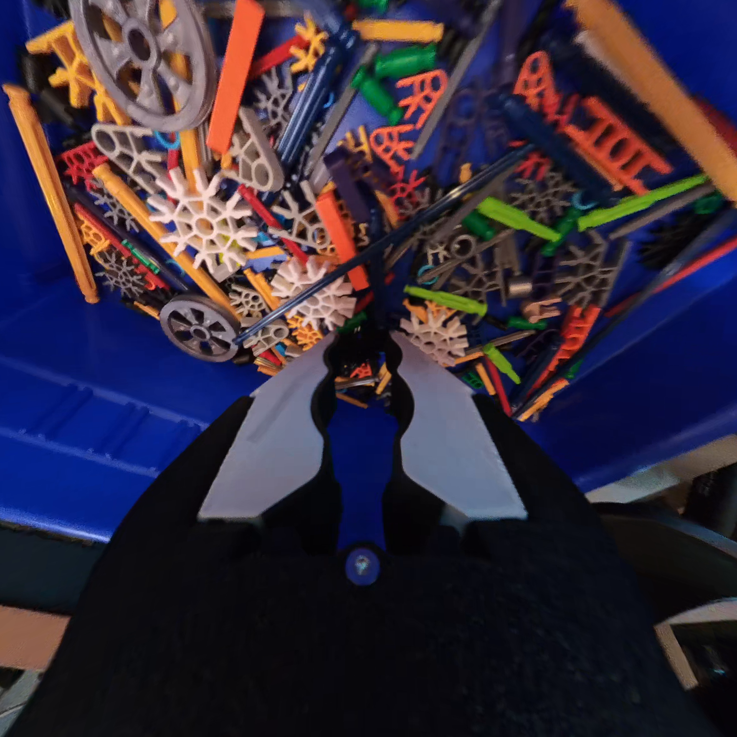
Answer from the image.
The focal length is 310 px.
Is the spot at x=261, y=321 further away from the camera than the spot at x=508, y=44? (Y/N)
Y

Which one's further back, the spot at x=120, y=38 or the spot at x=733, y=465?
The spot at x=733, y=465 lies farther out.

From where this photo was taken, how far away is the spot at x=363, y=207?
Roughly 4.3 in.

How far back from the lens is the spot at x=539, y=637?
Close to 1.7 in.

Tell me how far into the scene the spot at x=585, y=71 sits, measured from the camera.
The camera is 3.5 in from the spot at x=585, y=71.

